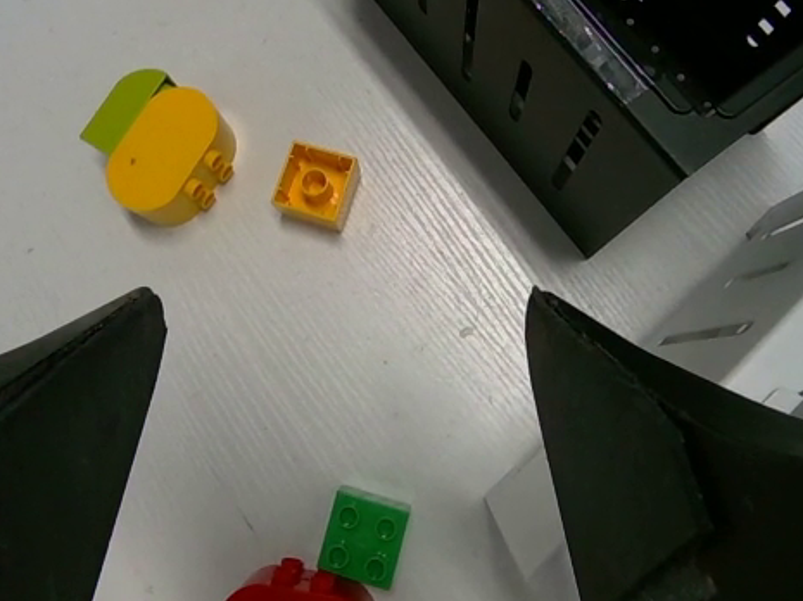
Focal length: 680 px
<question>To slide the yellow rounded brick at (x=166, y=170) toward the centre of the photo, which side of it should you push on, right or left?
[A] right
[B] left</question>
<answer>[B]</answer>
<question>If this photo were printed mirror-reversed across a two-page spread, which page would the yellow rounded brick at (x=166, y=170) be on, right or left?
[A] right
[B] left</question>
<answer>[A]</answer>
